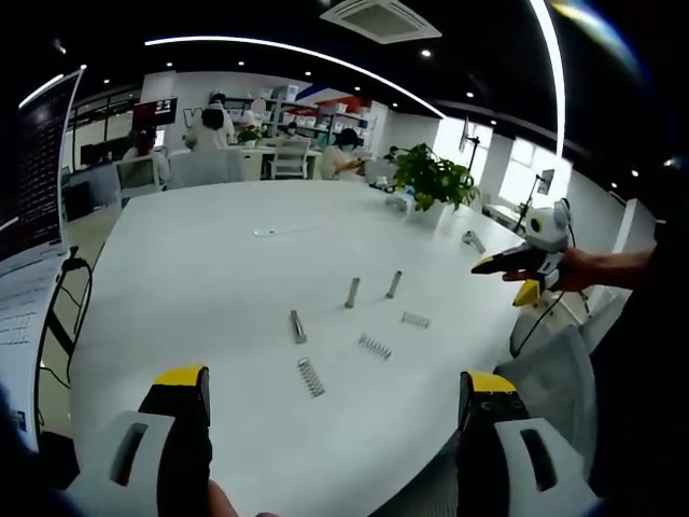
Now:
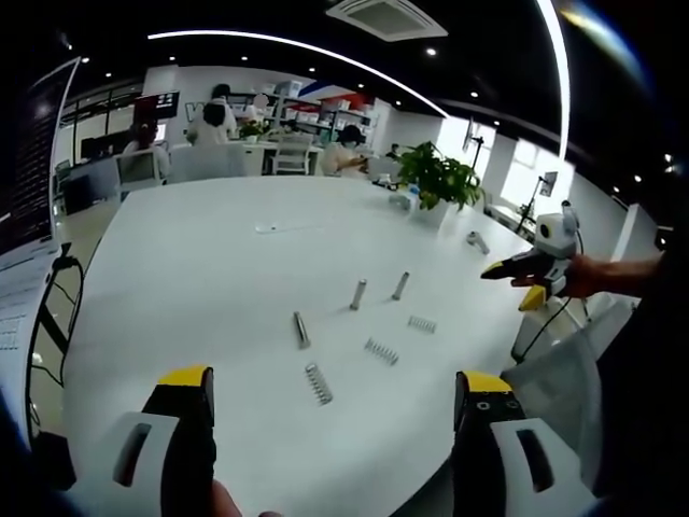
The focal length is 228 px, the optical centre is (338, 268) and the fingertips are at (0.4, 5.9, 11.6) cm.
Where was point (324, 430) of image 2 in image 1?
[319, 427]
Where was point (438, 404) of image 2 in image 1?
[435, 402]
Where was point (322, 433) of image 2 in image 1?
[317, 430]
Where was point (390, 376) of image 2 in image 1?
[383, 371]
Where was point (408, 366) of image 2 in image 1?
[402, 362]
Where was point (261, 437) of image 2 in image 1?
[256, 430]
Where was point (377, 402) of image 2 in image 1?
[370, 395]
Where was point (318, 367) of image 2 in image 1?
[309, 361]
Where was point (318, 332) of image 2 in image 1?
[313, 328]
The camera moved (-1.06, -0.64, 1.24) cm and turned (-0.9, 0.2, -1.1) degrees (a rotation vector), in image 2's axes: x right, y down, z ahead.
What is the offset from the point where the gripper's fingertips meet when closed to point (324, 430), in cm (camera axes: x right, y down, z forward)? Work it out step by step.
In image 1: (319, 427)
Lens distortion: too large to triangulate
Depth: about 20.3 cm
Right of the camera: about -1.5 cm
Down from the camera: about 17.7 cm
Offset = (right, down, depth) - fingertips = (-1.5, 17.7, 20.3) - (0.4, 5.9, 11.6) = (-1.9, 11.8, 8.7) cm
Between the fingers? no
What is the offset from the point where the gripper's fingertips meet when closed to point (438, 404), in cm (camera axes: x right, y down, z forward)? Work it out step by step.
In image 1: (435, 402)
Lens distortion: too large to triangulate
Depth: about 24.7 cm
Right of the camera: about 13.6 cm
Down from the camera: about 18.5 cm
Offset = (right, down, depth) - fingertips = (13.6, 18.5, 24.7) - (0.4, 5.9, 11.6) = (13.2, 12.6, 13.1) cm
Between the fingers? no
